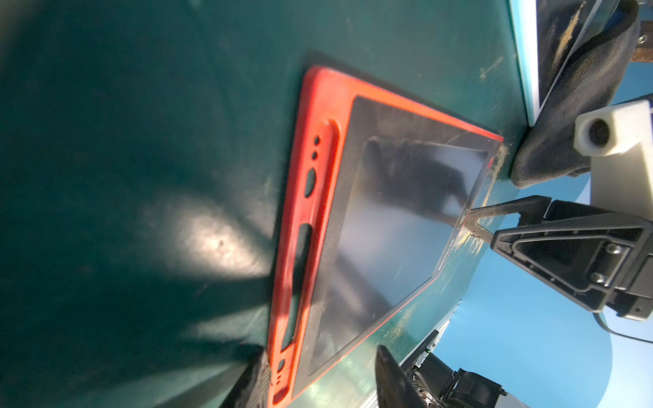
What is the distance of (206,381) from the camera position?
7.5 cm

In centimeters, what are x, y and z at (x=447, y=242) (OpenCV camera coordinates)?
(12.7, 2.4, 23.1)

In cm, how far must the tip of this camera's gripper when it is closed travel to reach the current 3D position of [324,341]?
3.0

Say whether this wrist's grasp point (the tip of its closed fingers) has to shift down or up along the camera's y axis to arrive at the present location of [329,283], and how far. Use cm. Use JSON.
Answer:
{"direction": "up", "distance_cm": 2.3}

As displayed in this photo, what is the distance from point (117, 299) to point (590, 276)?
0.851 feet

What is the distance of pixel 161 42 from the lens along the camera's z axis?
0.117 feet

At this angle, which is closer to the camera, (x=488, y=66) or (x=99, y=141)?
(x=99, y=141)

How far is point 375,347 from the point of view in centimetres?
21.3

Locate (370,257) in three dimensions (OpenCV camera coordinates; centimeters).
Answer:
(2.4, 1.9, 11.8)

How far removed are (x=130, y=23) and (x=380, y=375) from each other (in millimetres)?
105

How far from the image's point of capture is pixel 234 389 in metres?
0.07

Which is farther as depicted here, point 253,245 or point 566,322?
point 566,322

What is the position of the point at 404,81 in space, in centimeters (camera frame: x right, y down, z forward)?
(2.7, -4.3, 7.7)

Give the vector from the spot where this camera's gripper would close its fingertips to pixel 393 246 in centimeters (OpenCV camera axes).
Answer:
(4.2, -3.4, 3.9)

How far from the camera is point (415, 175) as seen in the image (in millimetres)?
110

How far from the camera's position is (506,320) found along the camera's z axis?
0.60 metres

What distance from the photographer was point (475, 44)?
9.8cm

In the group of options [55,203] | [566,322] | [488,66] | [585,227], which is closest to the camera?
[55,203]

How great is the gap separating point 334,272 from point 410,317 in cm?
21.3

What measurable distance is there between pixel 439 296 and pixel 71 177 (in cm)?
40.5

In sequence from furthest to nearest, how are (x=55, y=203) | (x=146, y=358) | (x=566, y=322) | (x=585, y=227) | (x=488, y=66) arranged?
(x=566, y=322), (x=585, y=227), (x=488, y=66), (x=146, y=358), (x=55, y=203)

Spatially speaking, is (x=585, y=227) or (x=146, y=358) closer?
(x=146, y=358)

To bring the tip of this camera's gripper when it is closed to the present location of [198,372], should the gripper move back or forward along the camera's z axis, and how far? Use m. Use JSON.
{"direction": "back", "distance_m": 0.024}

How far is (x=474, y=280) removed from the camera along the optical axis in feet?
2.04

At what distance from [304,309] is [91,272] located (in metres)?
0.07

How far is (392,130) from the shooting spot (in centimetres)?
8.2

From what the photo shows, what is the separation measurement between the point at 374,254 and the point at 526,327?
707 millimetres
